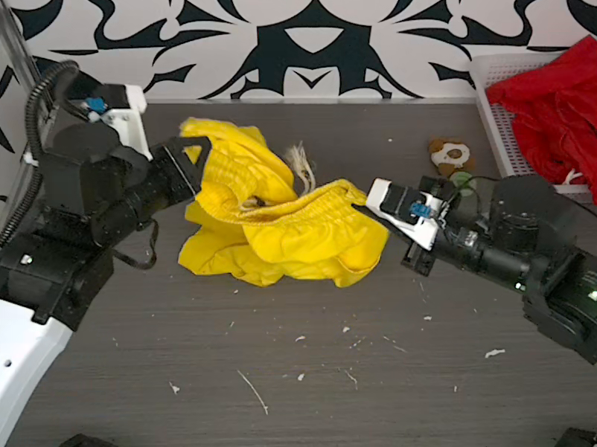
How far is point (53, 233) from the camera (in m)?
0.512
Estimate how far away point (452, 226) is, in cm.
57.4
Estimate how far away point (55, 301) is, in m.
0.453
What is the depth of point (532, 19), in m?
1.144
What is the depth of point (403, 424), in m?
0.825
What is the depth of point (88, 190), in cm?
48.8
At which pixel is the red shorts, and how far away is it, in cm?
(573, 114), 107.2 cm
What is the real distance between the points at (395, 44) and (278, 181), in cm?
56.5
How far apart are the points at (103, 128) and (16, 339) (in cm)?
19.1
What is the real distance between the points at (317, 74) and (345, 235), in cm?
60.6
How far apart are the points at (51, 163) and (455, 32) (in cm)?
92.4
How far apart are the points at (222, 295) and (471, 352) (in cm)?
41.1
